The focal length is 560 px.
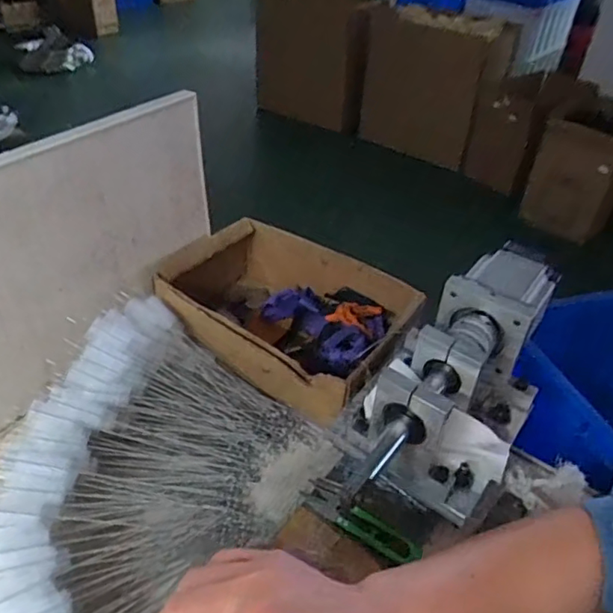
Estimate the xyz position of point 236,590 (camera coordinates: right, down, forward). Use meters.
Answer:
(-0.036, 0.146, 0.289)

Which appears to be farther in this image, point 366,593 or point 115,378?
point 115,378

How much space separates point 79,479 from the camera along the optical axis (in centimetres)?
48.5

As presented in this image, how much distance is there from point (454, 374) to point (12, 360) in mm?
446

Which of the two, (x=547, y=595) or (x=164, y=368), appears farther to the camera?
(x=164, y=368)

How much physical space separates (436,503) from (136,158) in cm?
46.5

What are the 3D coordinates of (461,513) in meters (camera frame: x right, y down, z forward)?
(0.135, 0.179, 0.488)

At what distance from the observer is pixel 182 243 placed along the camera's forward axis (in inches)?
27.94

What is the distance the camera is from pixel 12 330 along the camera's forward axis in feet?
1.882

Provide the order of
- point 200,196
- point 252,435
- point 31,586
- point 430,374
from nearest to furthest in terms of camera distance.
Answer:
point 31,586 < point 430,374 < point 252,435 < point 200,196

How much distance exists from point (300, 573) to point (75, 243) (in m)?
0.422

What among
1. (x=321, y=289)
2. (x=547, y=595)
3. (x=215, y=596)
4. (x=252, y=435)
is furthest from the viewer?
(x=321, y=289)

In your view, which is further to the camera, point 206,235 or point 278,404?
point 206,235

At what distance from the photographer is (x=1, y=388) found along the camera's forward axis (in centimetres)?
58.3

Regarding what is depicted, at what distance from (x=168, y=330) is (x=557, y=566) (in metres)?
0.438

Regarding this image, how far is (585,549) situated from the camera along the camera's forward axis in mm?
361

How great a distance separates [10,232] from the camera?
52.3 cm

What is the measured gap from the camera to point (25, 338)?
589 millimetres

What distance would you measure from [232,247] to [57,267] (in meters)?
0.244

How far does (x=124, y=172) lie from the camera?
610mm

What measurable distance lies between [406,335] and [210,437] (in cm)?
23.5

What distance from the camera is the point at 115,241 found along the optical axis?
2.059 ft

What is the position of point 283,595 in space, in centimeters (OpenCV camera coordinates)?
(-1.2, 14.8, 28.8)
